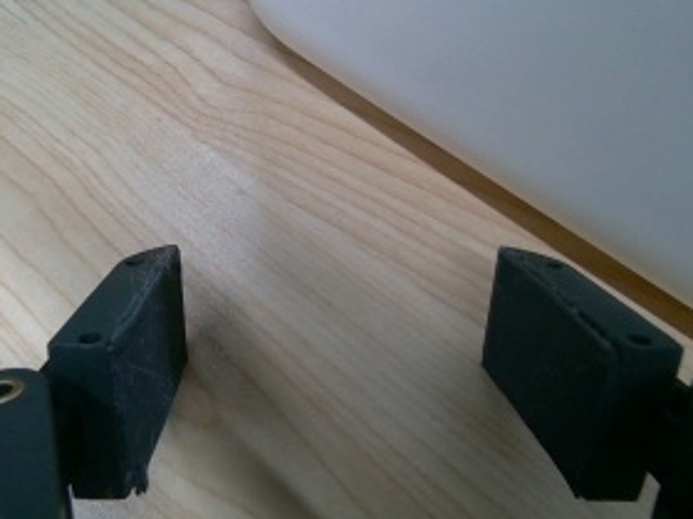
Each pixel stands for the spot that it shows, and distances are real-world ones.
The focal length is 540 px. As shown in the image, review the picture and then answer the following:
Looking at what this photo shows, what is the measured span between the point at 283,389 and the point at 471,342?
3.9cm

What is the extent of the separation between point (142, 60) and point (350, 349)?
9.9cm

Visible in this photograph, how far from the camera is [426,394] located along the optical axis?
4.11 inches

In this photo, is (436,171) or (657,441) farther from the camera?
(436,171)

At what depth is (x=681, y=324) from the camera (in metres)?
0.117

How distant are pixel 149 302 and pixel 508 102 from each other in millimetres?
72

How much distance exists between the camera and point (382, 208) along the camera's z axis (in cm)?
12.5

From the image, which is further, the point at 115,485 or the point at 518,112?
the point at 518,112

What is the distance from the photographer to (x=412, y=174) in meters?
0.131

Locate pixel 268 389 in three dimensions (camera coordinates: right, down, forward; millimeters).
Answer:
(-15, 25, 102)

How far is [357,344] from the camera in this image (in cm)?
10.8

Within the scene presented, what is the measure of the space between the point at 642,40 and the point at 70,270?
0.110 meters

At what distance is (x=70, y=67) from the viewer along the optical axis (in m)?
0.140

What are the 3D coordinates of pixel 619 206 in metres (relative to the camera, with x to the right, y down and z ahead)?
(0.048, -0.009, 0.101)

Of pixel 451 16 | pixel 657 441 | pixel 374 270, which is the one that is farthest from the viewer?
pixel 374 270

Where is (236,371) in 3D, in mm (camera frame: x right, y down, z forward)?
(-22, 22, 103)

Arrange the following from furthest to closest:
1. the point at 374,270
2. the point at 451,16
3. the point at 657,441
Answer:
the point at 374,270
the point at 451,16
the point at 657,441

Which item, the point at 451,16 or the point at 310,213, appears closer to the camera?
the point at 451,16

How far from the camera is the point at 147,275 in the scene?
8.0 centimetres

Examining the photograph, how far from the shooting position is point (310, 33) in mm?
123

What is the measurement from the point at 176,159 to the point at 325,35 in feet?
0.147

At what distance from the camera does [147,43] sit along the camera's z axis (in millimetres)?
147

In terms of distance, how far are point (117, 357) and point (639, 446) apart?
6.4 centimetres
